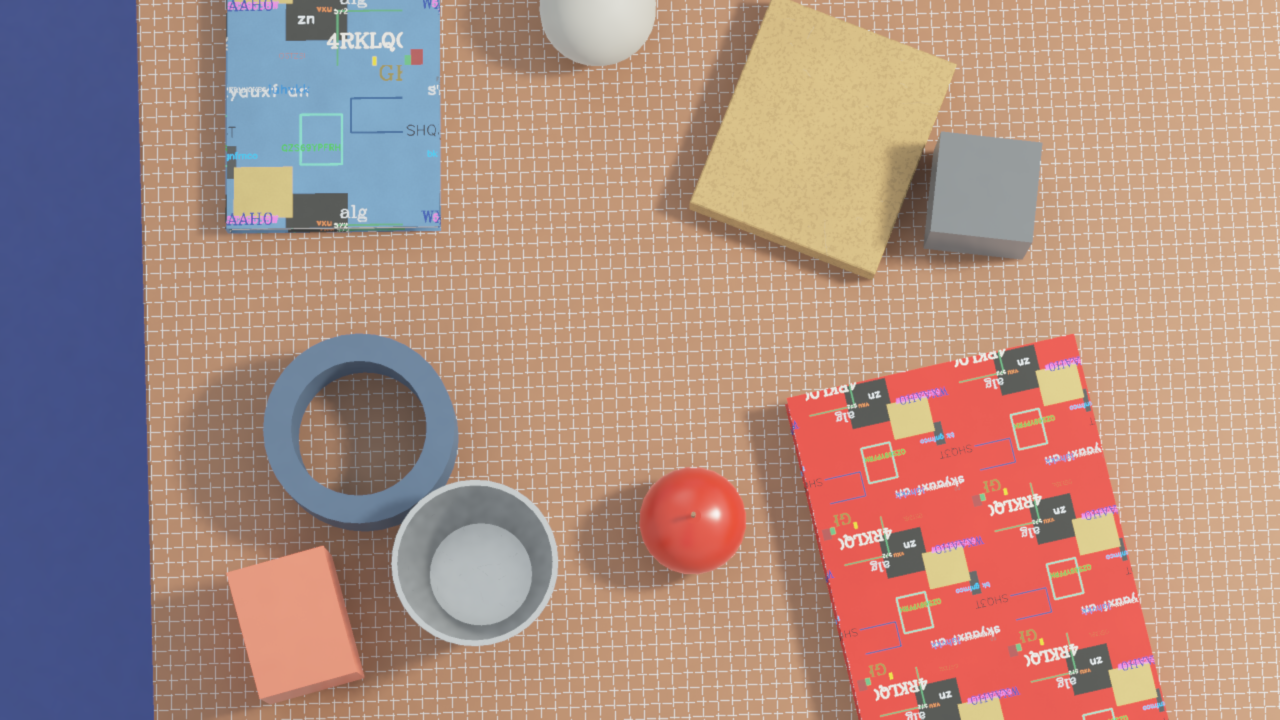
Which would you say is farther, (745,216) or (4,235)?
(4,235)

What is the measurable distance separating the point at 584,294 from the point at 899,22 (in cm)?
24.3

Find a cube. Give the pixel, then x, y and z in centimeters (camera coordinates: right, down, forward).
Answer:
(982,195), at (19.2, -9.2, 213.2)

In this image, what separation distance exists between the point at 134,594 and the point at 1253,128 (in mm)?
1078

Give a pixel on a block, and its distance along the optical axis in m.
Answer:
[295,625], 2.097 m

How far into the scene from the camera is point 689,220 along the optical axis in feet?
7.181

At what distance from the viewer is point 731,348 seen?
2178 mm

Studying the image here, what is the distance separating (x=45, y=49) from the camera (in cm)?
297.1

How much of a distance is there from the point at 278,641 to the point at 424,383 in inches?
6.52

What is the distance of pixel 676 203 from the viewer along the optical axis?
86.23 inches

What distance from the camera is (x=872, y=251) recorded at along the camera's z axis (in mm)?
2162

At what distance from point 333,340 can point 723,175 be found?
0.242 meters

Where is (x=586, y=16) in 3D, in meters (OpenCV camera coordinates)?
(-0.030, -0.194, 2.141)

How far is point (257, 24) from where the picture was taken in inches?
86.18

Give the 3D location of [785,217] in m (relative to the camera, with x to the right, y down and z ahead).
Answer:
(0.083, -0.081, 2.165)

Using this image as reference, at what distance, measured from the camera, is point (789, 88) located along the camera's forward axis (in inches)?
85.65

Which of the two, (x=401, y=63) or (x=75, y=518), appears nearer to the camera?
(x=401, y=63)

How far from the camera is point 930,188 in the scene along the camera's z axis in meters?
2.180
